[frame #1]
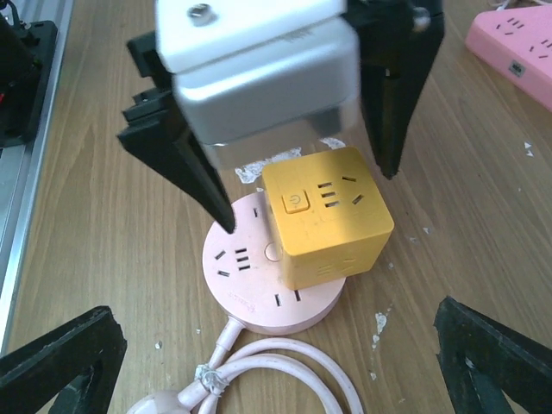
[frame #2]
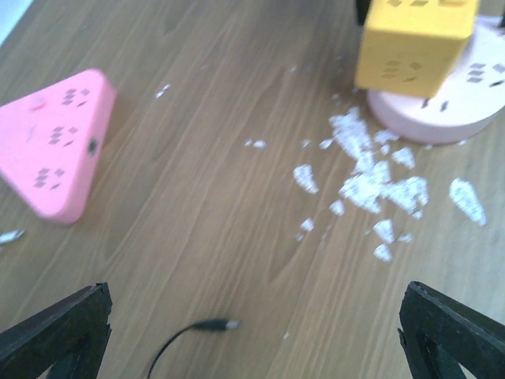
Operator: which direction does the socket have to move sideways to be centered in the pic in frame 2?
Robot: right
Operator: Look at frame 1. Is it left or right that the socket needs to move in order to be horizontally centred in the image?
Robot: left
